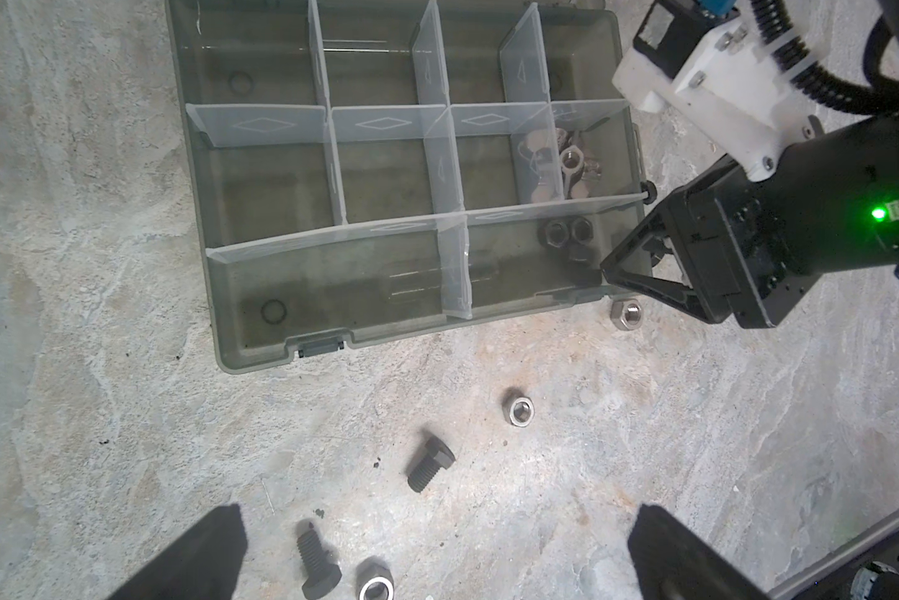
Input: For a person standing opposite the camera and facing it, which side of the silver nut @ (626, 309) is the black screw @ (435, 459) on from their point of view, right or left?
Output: right
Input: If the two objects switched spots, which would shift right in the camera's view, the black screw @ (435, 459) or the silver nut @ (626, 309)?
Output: the black screw
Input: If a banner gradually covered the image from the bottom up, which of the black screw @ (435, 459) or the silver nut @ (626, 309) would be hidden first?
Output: the black screw
